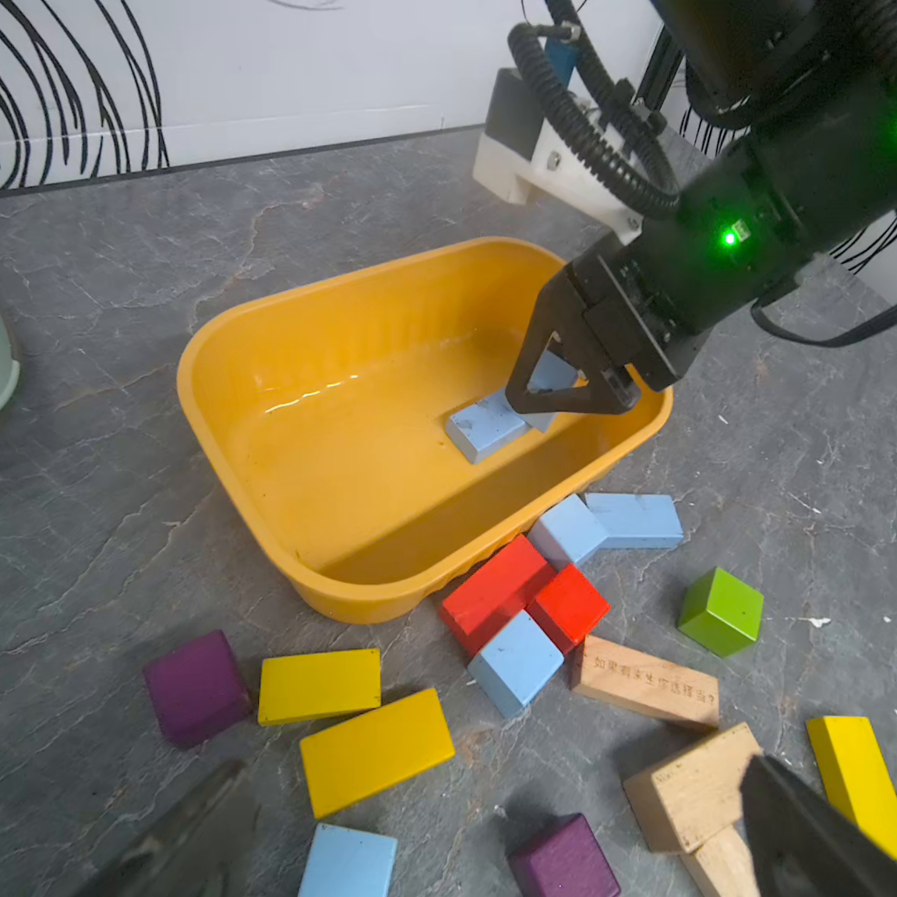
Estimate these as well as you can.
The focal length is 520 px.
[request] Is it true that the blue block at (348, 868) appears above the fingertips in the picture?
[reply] no
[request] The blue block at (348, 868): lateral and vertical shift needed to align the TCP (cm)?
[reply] 5.2 to the left and 11.1 down
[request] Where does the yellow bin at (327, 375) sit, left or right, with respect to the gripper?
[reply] left
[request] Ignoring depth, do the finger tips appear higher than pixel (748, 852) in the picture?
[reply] yes
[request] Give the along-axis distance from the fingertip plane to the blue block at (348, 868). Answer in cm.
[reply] 4.3
